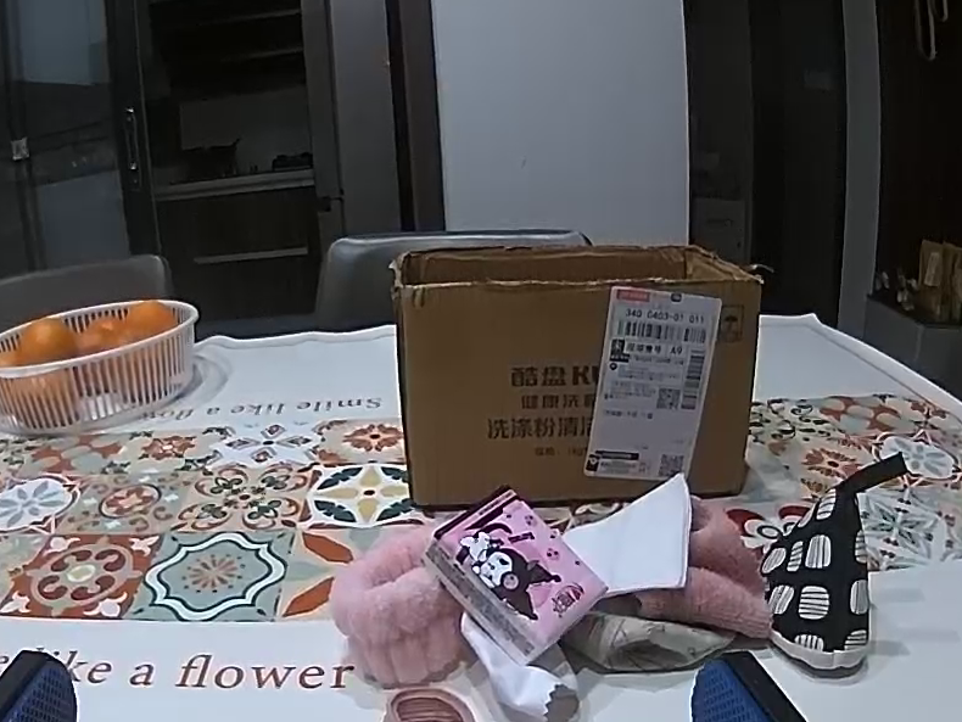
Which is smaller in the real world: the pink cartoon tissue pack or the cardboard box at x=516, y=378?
pink cartoon tissue pack

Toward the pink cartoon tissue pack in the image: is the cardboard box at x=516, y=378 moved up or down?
down

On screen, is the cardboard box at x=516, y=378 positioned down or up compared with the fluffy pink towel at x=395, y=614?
up

